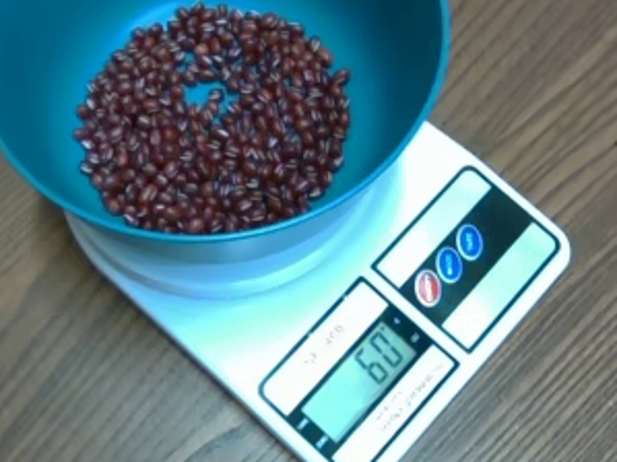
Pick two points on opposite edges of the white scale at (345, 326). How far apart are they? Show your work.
Real size ≈ 15.0 cm
Edges: (206, 367), (430, 126)
Size in the image = √((430 - 206)² + (367 - 126)²) = 329 px
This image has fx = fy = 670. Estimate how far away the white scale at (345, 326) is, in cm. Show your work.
Depth = focal length · real size / size in the image = 670 · 15.0 / 329 = 30.5 cm
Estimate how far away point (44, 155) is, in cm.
25.8
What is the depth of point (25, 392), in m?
0.302
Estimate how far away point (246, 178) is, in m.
0.273
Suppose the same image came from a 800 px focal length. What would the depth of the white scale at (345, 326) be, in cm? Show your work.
Depth = focal length · real size / size in the image = 800 · 15.0 / 329 = 36.5 cm
